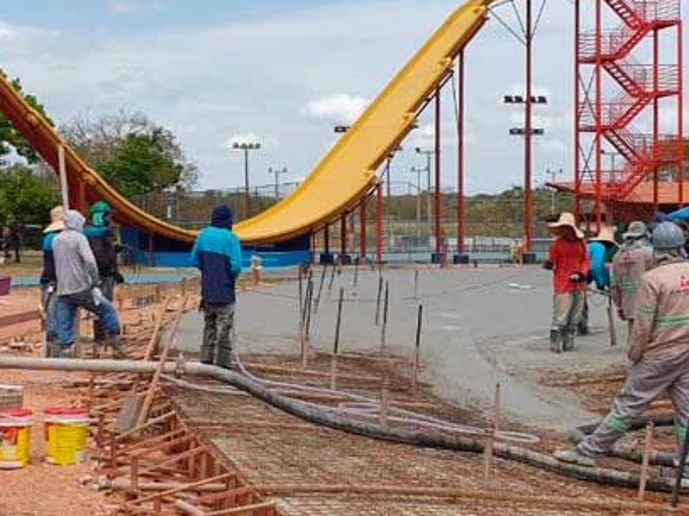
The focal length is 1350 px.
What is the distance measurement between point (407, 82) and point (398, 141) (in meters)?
4.52

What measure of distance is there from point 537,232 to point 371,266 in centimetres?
2840

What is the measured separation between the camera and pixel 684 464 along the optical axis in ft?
26.5

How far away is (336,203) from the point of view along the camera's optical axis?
34606 millimetres

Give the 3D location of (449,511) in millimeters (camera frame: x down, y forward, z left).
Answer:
(1284, 7008, -521)

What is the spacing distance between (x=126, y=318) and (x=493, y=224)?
1746 inches

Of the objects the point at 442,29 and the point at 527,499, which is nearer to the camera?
the point at 527,499

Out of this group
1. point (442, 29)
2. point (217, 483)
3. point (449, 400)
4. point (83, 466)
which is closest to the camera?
point (217, 483)

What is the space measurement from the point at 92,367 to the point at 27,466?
76cm

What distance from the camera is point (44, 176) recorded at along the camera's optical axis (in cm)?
5579

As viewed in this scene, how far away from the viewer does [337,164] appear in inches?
1506

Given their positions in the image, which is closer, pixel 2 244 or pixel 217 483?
pixel 217 483

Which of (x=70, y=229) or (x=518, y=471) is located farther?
(x=70, y=229)

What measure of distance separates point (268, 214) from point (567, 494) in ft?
101

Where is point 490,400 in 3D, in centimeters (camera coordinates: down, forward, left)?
(118, 1150, -119)

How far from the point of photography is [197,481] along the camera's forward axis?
7.36 meters

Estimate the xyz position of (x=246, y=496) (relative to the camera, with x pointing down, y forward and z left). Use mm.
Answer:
(1181, 6728, 489)

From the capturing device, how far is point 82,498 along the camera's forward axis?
24.5ft

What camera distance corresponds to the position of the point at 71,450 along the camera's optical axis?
841cm

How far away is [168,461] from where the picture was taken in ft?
25.5

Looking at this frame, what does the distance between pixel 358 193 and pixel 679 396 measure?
2611 centimetres

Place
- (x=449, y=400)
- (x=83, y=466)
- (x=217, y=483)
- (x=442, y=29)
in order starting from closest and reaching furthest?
1. (x=217, y=483)
2. (x=83, y=466)
3. (x=449, y=400)
4. (x=442, y=29)

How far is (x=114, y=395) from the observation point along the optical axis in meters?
11.0
